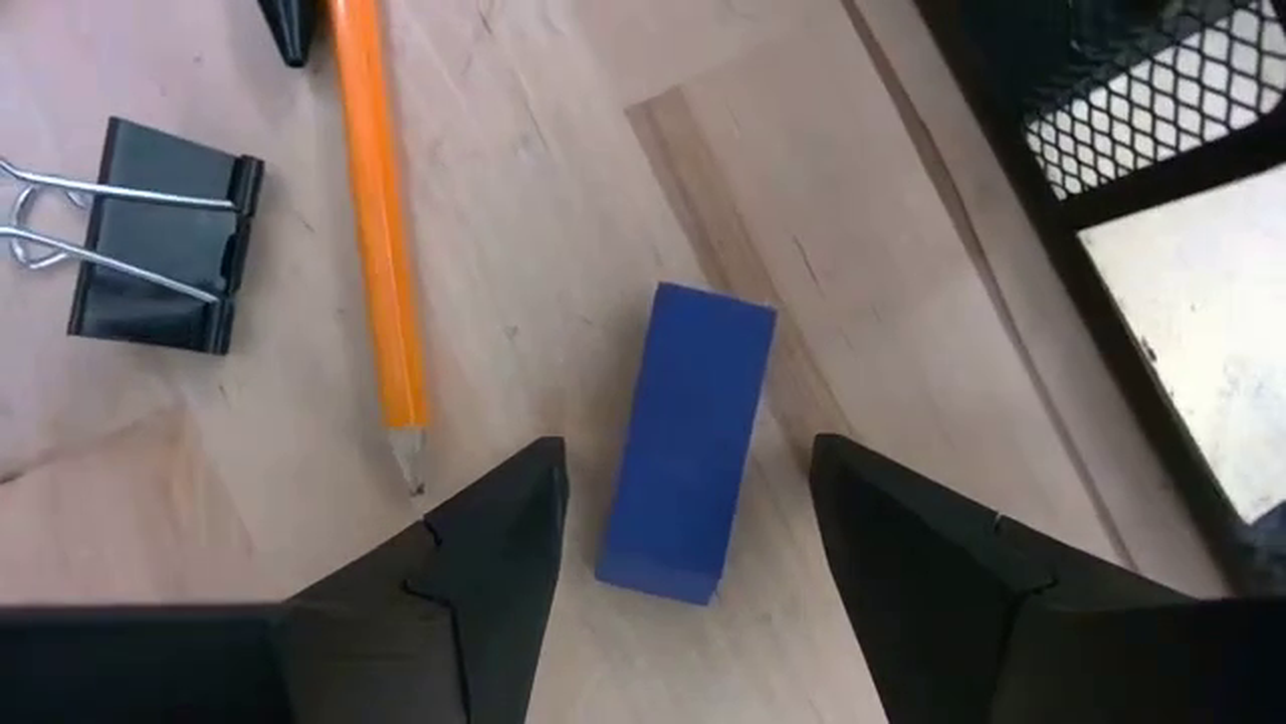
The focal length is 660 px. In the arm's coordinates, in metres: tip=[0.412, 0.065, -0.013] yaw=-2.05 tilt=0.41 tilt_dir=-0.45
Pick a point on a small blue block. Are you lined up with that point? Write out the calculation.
Small blue block: at (690, 443)
Where the gripper would land: (703, 472)
Gap right in the picture: about -0.003 m
Gap up in the picture: about 0.006 m
Picture right, in the arm's axes = (cos(yaw), sin(yaw)) = (cos(-2.05), sin(-2.05)) = (-0.461, -0.887)
Picture up, in the arm's axes = (-sin(yaw), cos(yaw)) = (0.887, -0.461)
Move = gap right * picture right + gap up * picture up = -0.003 * (-0.461, -0.887) + 0.006 * (0.887, -0.461) = (0.007, 0.000) m
New position = tip + move = (0.412, 0.065) + (0.007, 0.000) = (0.419, 0.065) m
Distance to move = sqrt(0.007^2 + 0.000^2) = 0.007 m
Lined up (within 0.02 m)? 0.007 < 0.02, so yes
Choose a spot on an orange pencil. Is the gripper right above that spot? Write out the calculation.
Orange pencil: at (372, 240)
Where the gripper would land: (703, 472)
Gap right in the picture: about -0.053 m
Gap up in the picture: about 0.037 m
Picture right, in the arm's axes = (cos(yaw), sin(yaw)) = (cos(-2.05), sin(-2.05)) = (-0.461, -0.887)
Picture up, in the arm's axes = (-sin(yaw), cos(yaw)) = (0.887, -0.461)
Move = gap right * picture right + gap up * picture up = -0.053 * (-0.461, -0.887) + 0.037 * (0.887, -0.461) = (0.057, 0.030) m
New position = tip + move = (0.412, 0.065) + (0.057, 0.030) = (0.469, 0.095) m
Distance to move = sqrt(0.057^2 + 0.030^2) = 0.064 m
Lined up (within 0.02 m)? 0.064 >= 0.02, so no
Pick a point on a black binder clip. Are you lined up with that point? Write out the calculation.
Black binder clip: at (163, 238)
Where the gripper would land: (703, 472)
Gap right in the picture: about -0.083 m
Gap up in the picture: about 0.036 m
Picture right, in the arm's axes = (cos(yaw), sin(yaw)) = (cos(-2.05), sin(-2.05)) = (-0.461, -0.887)
Picture up, in the arm's axes = (-sin(yaw), cos(yaw)) = (0.887, -0.461)
Move = gap right * picture right + gap up * picture up = -0.083 * (-0.461, -0.887) + 0.036 * (0.887, -0.461) = (0.070, 0.057) m
New position = tip + move = (0.412, 0.065) + (0.070, 0.057) = (0.482, 0.122) m
Distance to move = sqrt(0.070^2 + 0.057^2) = 0.090 m
Lined up (within 0.02 m)? 0.090 >= 0.02, so no
